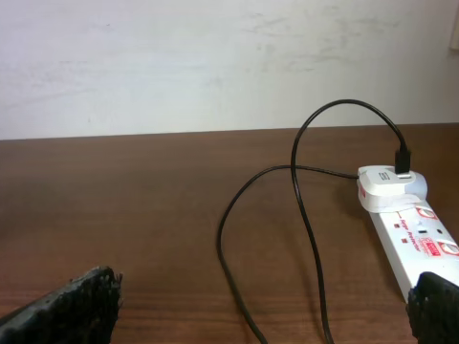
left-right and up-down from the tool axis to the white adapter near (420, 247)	right 144 millimetres, down 117 millimetres
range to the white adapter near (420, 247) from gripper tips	251 millimetres
